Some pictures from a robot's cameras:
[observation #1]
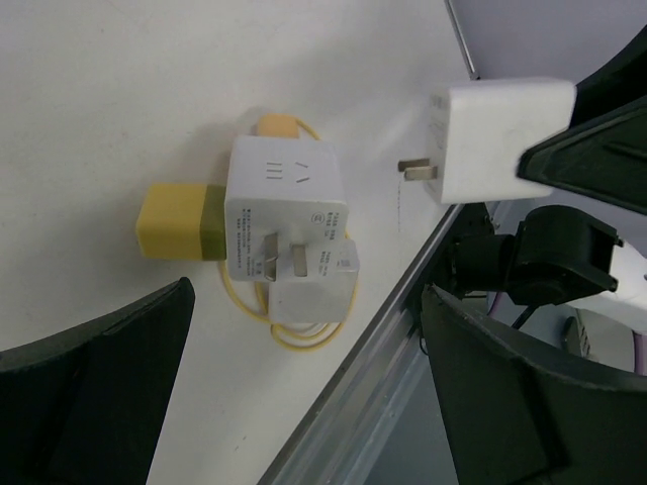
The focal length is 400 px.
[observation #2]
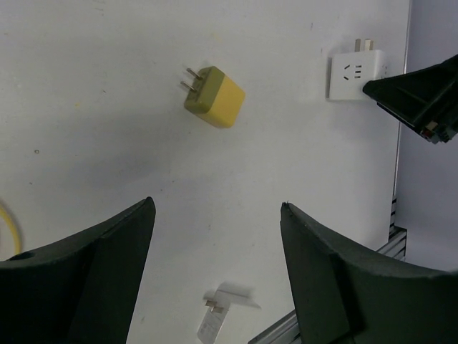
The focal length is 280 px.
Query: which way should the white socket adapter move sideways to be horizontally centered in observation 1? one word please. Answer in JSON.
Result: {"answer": "left"}
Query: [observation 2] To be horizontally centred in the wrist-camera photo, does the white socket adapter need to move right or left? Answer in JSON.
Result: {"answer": "left"}
